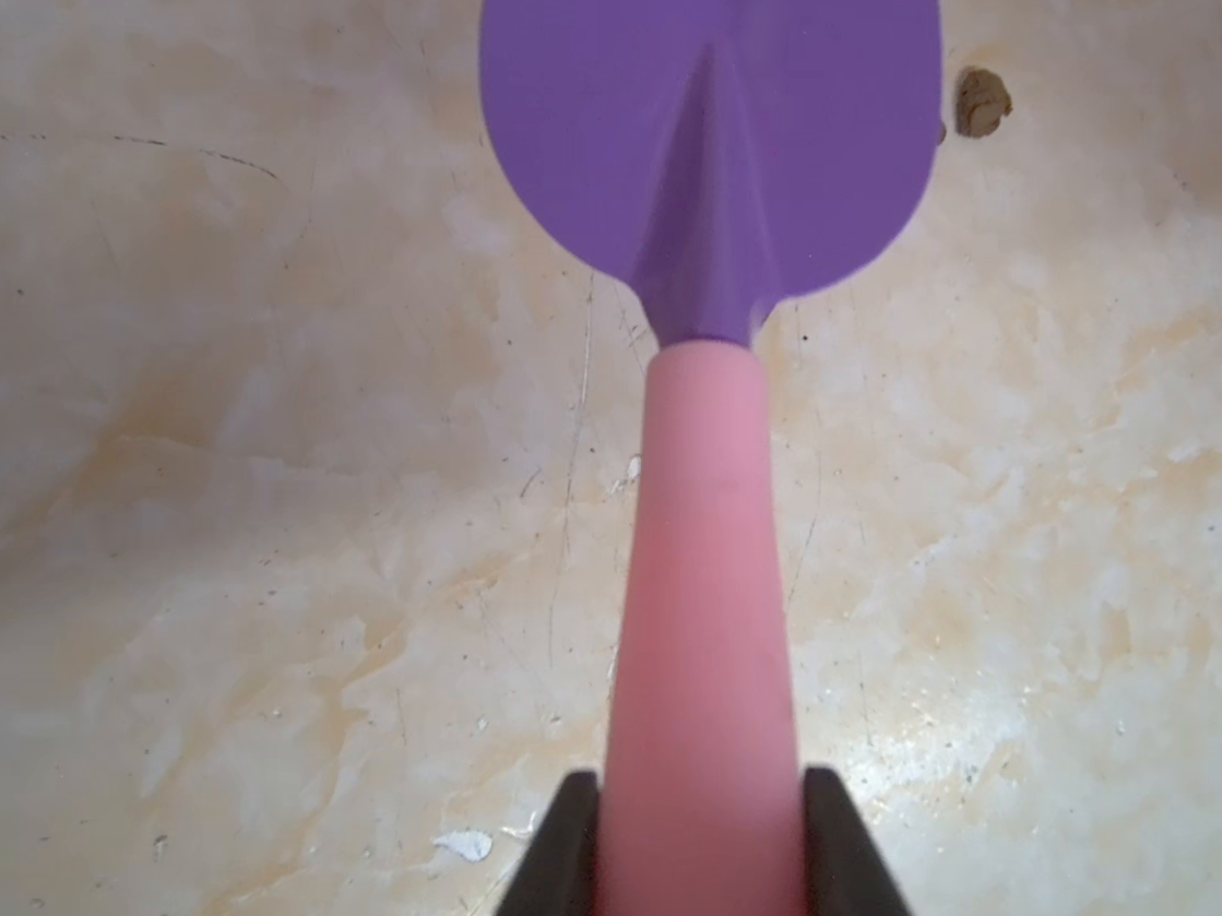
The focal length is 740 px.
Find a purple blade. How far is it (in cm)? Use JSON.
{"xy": [709, 25], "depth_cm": 11.4}
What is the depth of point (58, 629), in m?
0.212
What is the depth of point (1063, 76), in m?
0.307
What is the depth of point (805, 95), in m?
0.115
